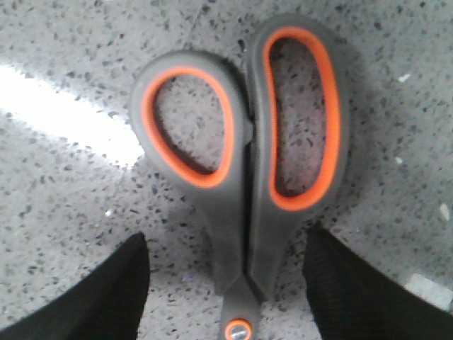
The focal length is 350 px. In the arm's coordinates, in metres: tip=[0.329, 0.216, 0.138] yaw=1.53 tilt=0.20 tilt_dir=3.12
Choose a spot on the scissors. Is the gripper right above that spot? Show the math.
Scissors: pixel (252, 219)
Spot straight below the gripper: (230, 241)
Error right in the picture ≈ 0.008 m
Error up in the picture ≈ 0.007 m
Picture right, in the arm's axes = (cos(yaw), sin(yaw)) = (cos(1.53), sin(1.53)) = (0.041, 0.999)
Picture up, in the arm's axes = (-sin(yaw), cos(yaw)) = (-0.999, 0.041)
Move = error right × picture right + error up × picture up = 0.008 × (0.041, 0.999) + 0.007 × (-0.999, 0.041) = (-0.007, 0.008) m
Target = tip + move = (0.329, 0.216) + (-0.007, 0.008) = (0.322, 0.224) m
Length of the move = √((-0.007)² + 0.008²) = 0.011 m
Lined up (within 0.02 m)? 0.011 < 0.02, so yes
